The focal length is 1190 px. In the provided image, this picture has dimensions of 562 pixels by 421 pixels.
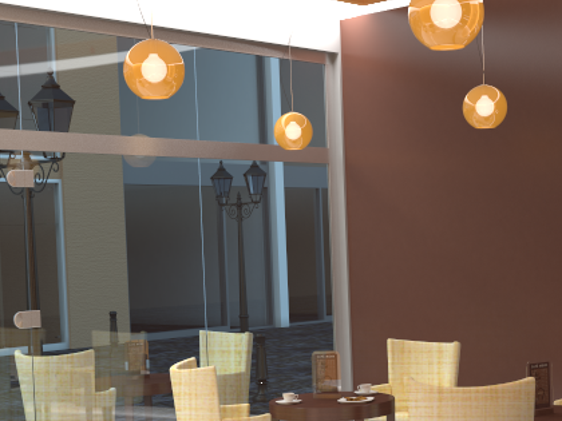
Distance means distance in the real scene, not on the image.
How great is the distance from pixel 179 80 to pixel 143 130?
352 cm

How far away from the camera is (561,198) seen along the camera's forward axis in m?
9.19

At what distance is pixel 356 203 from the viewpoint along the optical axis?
425 inches

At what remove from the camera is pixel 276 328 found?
1029 cm

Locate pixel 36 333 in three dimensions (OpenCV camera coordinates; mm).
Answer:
(-1742, 887, 8609)

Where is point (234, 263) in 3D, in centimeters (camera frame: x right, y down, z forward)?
(-38, 45, 999)

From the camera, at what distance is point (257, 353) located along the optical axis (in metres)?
10.1

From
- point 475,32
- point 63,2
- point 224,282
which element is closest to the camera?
point 475,32

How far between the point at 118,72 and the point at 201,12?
0.95m

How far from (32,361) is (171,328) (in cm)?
129

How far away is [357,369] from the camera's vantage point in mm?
10785

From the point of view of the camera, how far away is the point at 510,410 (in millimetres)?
6013

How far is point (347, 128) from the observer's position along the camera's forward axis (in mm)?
10880

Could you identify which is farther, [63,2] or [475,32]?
[63,2]

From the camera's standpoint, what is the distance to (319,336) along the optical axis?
35.0 ft

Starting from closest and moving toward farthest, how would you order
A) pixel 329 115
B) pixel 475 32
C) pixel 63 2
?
pixel 475 32 < pixel 63 2 < pixel 329 115

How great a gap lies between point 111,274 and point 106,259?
120mm

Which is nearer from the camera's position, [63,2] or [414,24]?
[414,24]

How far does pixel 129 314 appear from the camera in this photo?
362 inches

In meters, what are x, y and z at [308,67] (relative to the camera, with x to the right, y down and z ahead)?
(0.25, -1.27, 10.74)

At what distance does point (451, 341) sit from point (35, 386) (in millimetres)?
3522

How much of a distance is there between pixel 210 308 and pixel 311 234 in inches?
53.3

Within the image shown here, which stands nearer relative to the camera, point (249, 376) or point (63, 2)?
point (63, 2)
